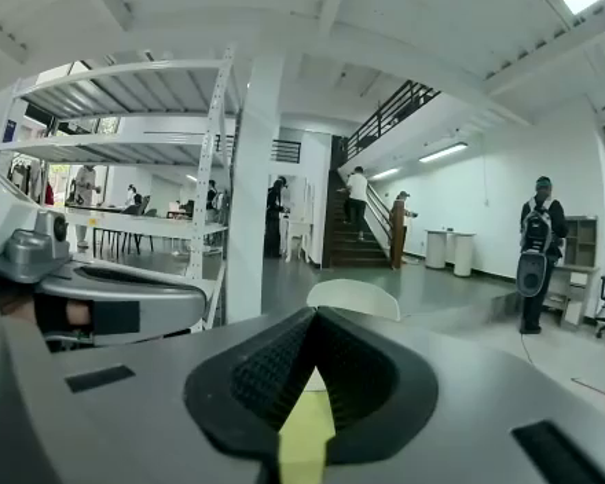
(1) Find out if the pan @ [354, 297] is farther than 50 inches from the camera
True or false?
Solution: False
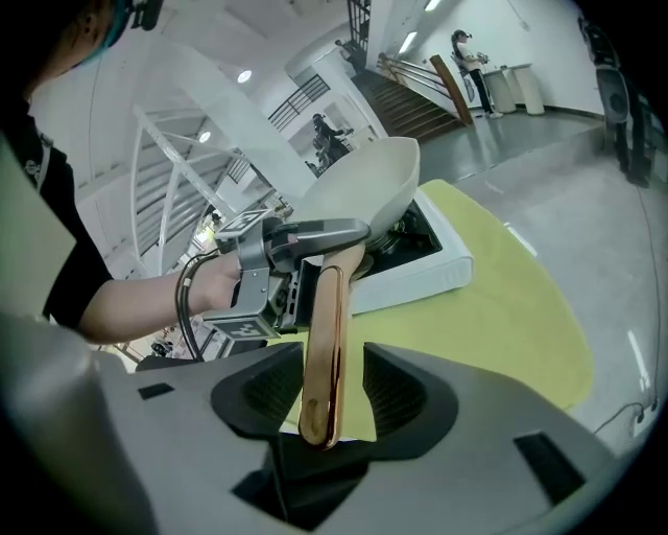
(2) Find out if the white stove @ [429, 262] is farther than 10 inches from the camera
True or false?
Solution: False
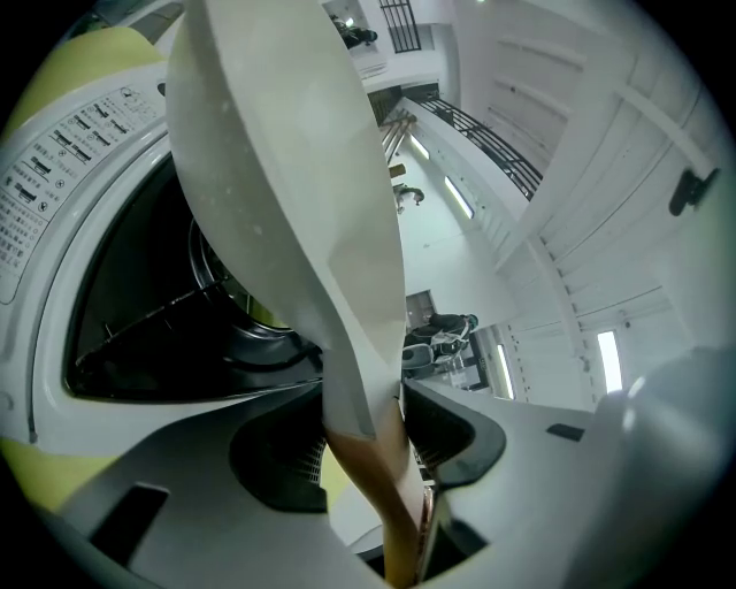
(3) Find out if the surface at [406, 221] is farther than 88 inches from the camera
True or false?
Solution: True
